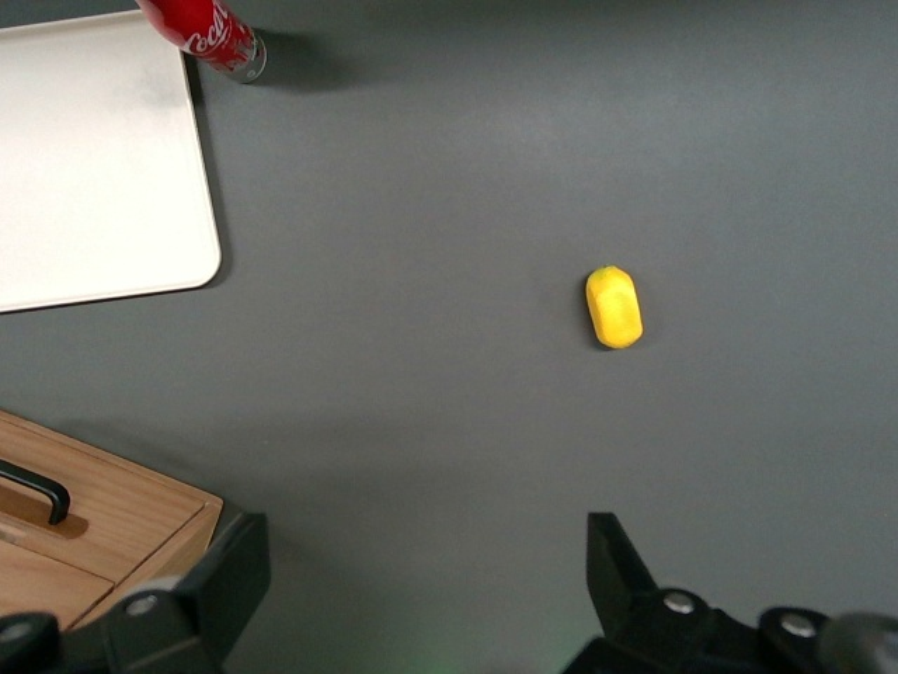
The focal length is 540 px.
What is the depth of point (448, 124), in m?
0.53
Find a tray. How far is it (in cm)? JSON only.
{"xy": [98, 169], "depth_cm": 54.4}
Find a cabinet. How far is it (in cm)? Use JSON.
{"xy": [84, 539], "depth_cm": 47.6}
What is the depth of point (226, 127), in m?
0.54
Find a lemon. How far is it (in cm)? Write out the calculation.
Location: (616, 308)
Edge pixels: (605, 266), (621, 348)
Size in the image = √((621 − 605)² + (348 − 266)²) = 84 px
Physical size ≈ 8.3 cm
Depth = focal length × physical size ÷ size in the image = 540 × 8.3 ÷ 84 = 53.4 cm
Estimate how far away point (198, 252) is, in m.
0.56
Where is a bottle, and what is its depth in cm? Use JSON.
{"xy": [204, 31], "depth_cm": 41.4}
